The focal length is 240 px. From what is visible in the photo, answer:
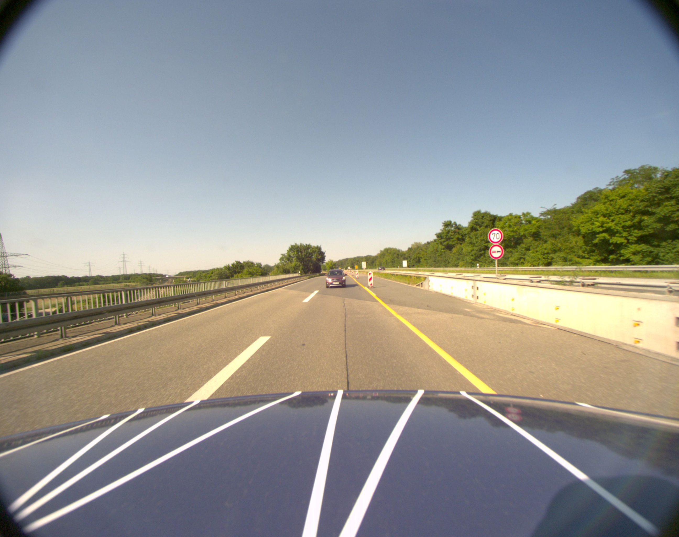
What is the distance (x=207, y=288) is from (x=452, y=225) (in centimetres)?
5432

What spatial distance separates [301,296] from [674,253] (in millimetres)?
25495

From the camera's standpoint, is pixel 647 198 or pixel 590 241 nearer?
pixel 647 198

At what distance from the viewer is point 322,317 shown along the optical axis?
815 cm

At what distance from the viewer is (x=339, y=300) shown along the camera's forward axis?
476 inches

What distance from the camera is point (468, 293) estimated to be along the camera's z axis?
954cm

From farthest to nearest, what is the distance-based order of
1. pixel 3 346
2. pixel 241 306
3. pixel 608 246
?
1. pixel 608 246
2. pixel 241 306
3. pixel 3 346

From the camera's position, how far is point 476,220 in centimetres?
4055

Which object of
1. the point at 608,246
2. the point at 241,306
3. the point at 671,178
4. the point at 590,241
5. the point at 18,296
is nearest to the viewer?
the point at 241,306

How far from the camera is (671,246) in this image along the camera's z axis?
1672 centimetres

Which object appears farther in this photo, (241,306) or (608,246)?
(608,246)

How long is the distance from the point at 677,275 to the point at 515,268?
12.5 metres

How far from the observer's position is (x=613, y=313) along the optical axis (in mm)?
4119

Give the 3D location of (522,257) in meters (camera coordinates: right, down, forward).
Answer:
(23.26, -1.76, 30.58)

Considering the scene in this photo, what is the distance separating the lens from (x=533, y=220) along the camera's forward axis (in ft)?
104

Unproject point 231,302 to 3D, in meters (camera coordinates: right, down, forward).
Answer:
(-5.78, 1.64, 12.66)

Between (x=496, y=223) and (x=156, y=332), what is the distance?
45999mm

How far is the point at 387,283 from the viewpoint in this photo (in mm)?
22241

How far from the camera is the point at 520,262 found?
1205 inches

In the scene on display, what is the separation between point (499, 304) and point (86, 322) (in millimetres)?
11354

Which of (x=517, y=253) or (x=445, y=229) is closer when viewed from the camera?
(x=517, y=253)

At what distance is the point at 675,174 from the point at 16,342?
110 ft

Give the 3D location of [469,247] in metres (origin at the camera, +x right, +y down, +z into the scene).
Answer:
(20.35, -3.71, 37.84)
